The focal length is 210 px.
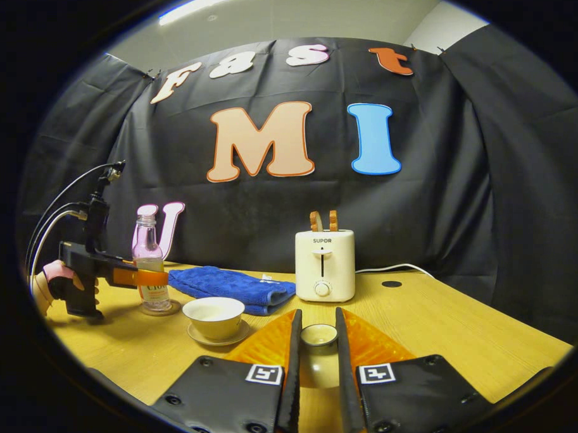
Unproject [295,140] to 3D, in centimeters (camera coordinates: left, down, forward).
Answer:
(-1.5, -30.3, 66.9)

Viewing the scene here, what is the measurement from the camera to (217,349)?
0.22 m

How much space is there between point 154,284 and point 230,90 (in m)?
0.89

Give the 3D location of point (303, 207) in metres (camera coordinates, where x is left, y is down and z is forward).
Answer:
(-0.049, -0.034, 0.688)

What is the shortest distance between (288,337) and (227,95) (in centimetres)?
97.8

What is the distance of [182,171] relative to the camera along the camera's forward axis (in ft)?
2.49

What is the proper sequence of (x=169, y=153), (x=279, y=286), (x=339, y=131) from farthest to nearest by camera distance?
(x=169, y=153), (x=339, y=131), (x=279, y=286)

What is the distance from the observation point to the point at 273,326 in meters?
0.11

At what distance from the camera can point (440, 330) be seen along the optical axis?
0.20 meters

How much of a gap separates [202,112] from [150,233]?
699 millimetres

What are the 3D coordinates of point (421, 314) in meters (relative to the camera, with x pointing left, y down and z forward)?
(-0.235, 0.205, 0.271)

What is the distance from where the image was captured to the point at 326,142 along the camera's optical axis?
0.65 metres

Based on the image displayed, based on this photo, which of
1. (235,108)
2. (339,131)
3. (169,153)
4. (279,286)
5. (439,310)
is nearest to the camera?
(439,310)

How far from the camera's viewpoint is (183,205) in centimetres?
76.8

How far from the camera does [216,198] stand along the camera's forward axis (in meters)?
0.74

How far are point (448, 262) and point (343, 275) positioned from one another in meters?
0.45

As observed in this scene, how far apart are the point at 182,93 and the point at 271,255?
104.2cm

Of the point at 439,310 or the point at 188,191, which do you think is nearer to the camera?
the point at 439,310

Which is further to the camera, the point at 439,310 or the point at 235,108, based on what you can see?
the point at 235,108

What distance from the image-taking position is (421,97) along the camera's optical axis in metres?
0.58

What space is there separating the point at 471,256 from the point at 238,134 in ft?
3.20

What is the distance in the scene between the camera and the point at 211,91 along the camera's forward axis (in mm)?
746

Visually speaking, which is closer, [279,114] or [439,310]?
[439,310]
